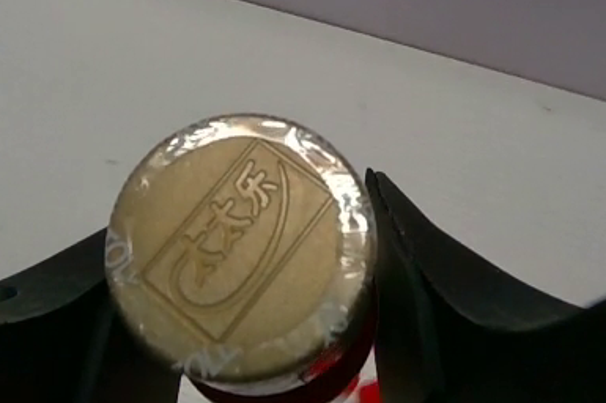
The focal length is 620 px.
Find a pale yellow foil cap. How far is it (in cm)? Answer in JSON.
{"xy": [241, 233], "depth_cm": 8.1}
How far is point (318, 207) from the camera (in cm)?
8.4
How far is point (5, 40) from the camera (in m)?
0.468
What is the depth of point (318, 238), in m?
0.081
